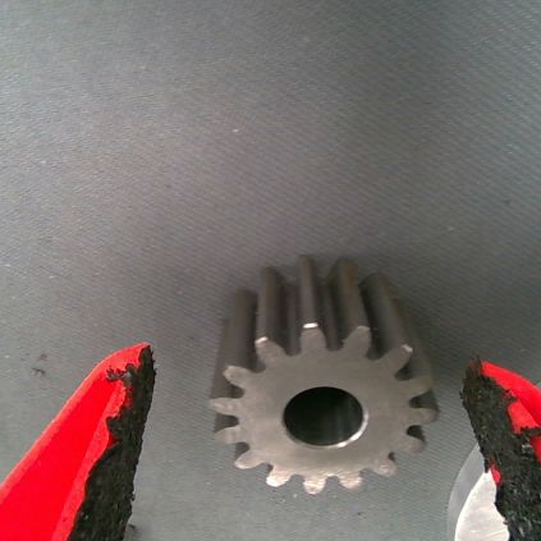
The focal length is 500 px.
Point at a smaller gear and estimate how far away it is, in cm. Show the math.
Location: (322, 404)
Edges: (300, 259), (335, 477)
Size in pixels = √((335 − 300)² + (477 − 259)²) = 221 px
Physical size ≈ 4.5 cm
Depth = focal length × physical size / size in pixels = 500 × 4.5 / 221 = 10.2 cm
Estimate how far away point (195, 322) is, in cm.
11.3
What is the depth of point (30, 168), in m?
0.098
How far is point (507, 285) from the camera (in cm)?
10.8
